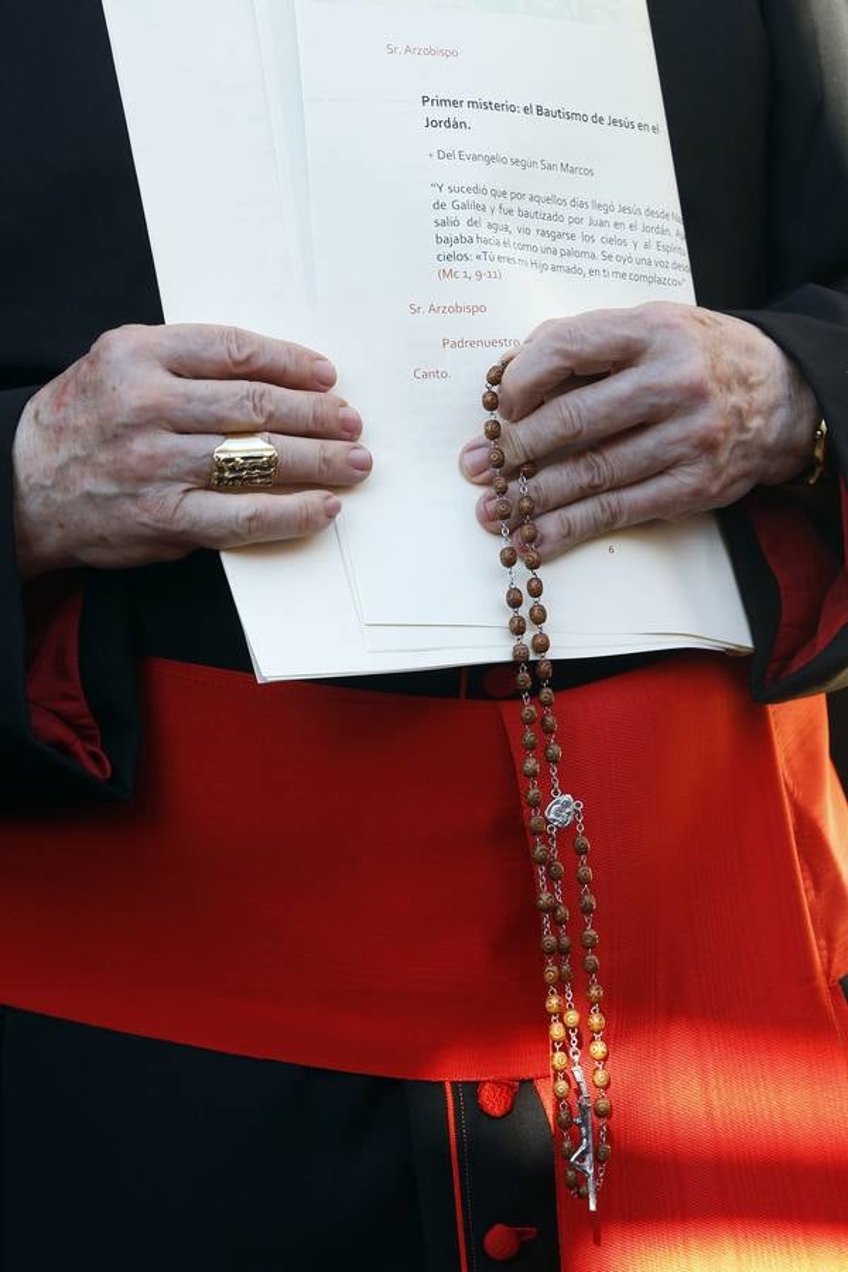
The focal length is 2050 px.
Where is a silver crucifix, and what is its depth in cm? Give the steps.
Location: (585, 1138)
Opposite edges: (578, 1064), (591, 1209)
Span in the image = √((591 - 578)² + (1209 - 1064)²) = 146 px
Actual span ≈ 7.2 cm
Distance = focal length · actual span / span in the image = 2050 · 7.2 / 146 = 101.1 cm
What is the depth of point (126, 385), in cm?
99.4
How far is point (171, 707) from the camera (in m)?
1.08
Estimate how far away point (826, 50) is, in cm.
120.6
